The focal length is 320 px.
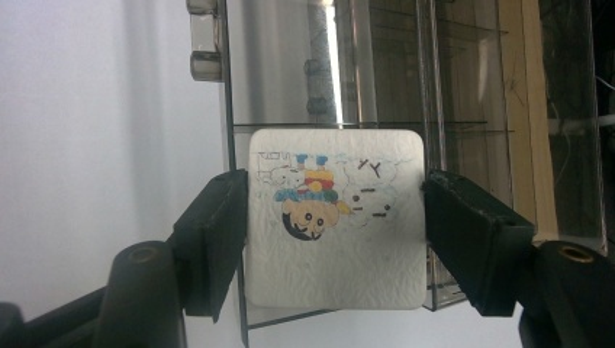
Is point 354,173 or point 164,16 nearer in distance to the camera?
point 354,173

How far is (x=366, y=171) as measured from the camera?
8.9 cm

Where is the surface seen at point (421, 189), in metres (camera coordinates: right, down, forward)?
(0.032, 0.004, 0.089)

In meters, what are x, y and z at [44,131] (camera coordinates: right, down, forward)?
(-0.138, -0.022, 0.165)

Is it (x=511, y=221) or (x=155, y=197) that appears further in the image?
(x=155, y=197)

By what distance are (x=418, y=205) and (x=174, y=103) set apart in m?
0.159

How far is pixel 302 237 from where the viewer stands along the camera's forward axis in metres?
0.087

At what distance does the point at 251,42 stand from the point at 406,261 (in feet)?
0.585

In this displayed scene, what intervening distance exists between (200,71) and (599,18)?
1.552m

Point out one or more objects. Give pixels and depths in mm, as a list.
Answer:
- white square coaster [337, 239]: 87 mm

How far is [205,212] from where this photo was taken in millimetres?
69

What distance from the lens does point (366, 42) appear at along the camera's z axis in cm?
15.0

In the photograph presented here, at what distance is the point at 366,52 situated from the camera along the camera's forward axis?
151 millimetres

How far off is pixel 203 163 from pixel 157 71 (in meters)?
0.060

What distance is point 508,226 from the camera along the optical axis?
6.3cm

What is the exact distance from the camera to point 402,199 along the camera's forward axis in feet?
0.288

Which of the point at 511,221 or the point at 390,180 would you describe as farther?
the point at 390,180

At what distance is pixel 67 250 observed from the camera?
16.7 cm
